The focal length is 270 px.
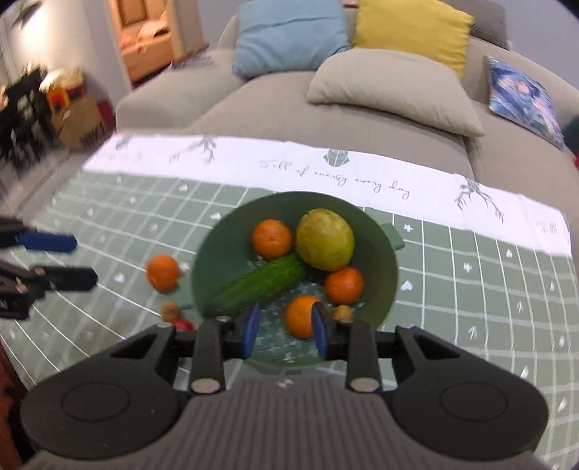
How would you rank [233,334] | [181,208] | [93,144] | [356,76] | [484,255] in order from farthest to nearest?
[93,144] > [356,76] > [181,208] > [484,255] > [233,334]

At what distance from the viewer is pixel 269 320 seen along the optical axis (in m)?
0.30

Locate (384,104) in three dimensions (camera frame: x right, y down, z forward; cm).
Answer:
(23.2, -32.8, 54.7)

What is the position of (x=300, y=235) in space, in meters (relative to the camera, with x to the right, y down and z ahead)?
(0.016, -0.009, 0.280)

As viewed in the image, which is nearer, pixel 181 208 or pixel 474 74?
pixel 181 208

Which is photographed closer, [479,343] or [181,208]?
[479,343]

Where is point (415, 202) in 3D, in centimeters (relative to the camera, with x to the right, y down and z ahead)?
(21.1, -6.8, 40.4)

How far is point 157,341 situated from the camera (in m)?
0.08

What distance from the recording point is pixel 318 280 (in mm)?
327

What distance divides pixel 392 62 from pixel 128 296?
830 millimetres

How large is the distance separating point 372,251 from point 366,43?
89.8cm

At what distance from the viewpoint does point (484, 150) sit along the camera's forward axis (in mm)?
509

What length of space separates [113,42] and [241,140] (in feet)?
6.78

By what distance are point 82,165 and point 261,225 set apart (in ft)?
6.02

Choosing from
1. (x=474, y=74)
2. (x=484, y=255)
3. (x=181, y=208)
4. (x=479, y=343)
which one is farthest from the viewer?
(x=474, y=74)

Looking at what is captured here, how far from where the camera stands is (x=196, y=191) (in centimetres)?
44.8

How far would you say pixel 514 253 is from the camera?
32.4 centimetres

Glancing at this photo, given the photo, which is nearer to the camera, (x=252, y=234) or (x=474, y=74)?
(x=252, y=234)

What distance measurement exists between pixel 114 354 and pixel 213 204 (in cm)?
37.8

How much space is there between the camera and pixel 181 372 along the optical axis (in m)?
0.26

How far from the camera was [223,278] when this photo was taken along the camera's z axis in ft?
0.96

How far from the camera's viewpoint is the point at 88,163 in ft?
1.91

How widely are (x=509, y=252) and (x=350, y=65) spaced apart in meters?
0.59
